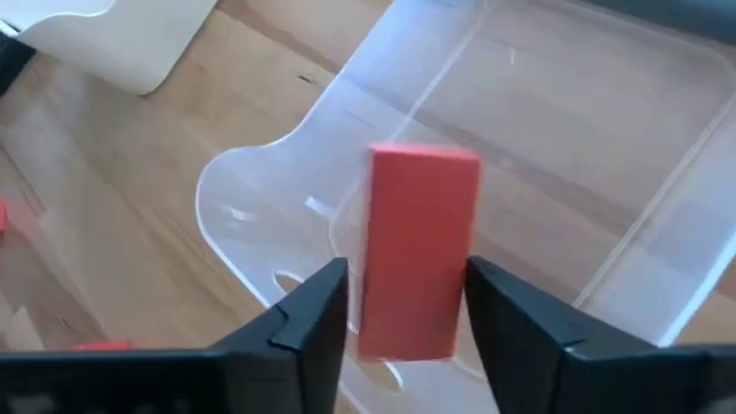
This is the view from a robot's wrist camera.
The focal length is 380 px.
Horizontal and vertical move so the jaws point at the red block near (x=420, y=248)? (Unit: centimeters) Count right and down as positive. +0.1, -1.2
